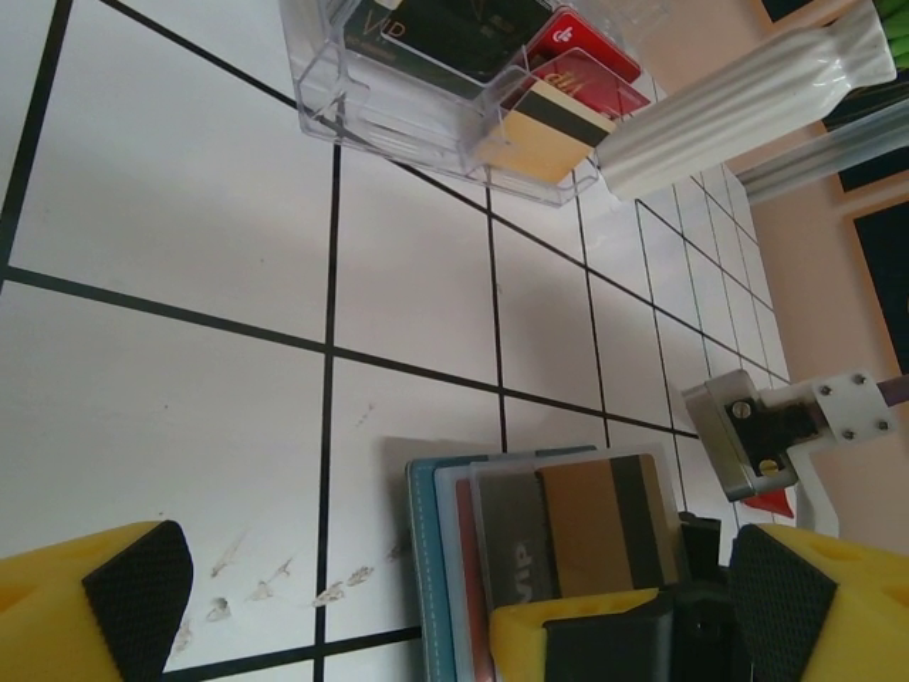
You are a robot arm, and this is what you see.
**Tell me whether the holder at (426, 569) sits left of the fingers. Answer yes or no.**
Yes.

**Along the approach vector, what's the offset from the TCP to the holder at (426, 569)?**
Approximately 6.9 cm.

